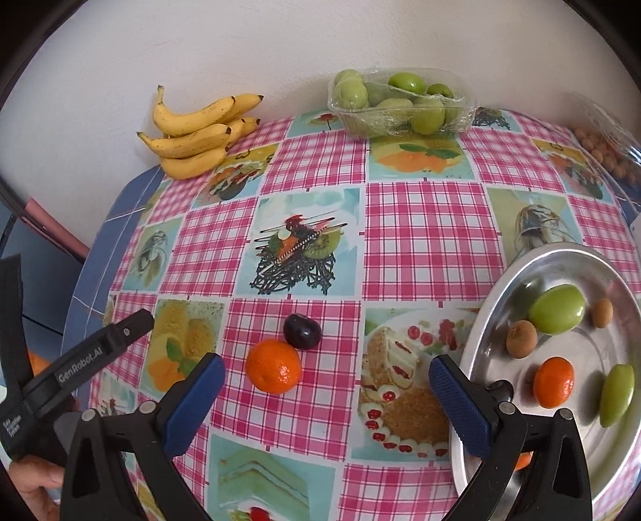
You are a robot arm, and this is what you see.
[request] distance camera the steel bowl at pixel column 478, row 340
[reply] 124 mm
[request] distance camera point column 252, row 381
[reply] 158 mm
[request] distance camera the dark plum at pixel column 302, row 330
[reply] 169 mm
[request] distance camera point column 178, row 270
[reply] 266 mm
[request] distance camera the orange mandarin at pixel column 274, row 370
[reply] 152 mm
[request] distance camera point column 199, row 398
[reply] 82 mm
